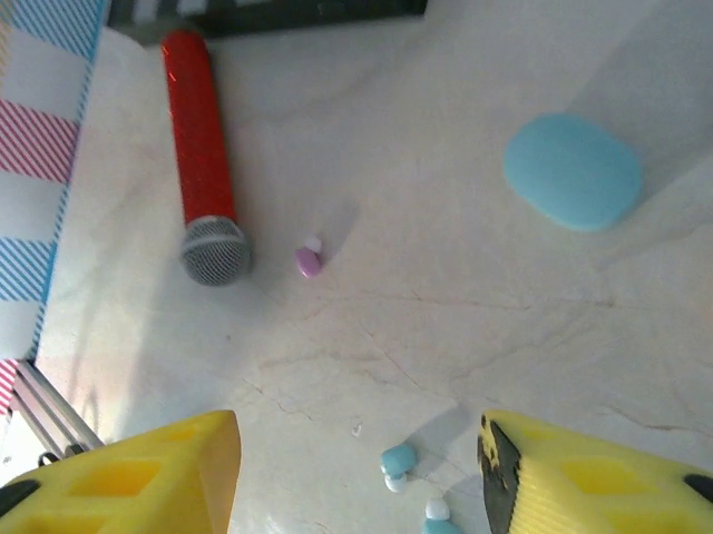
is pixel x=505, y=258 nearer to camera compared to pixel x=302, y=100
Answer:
Yep
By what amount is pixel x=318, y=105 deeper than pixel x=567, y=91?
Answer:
100 mm
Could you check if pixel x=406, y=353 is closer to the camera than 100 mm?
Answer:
Nope
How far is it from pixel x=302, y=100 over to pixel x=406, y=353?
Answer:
199 mm
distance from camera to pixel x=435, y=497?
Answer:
237 mm
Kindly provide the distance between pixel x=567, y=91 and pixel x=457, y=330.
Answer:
133 mm
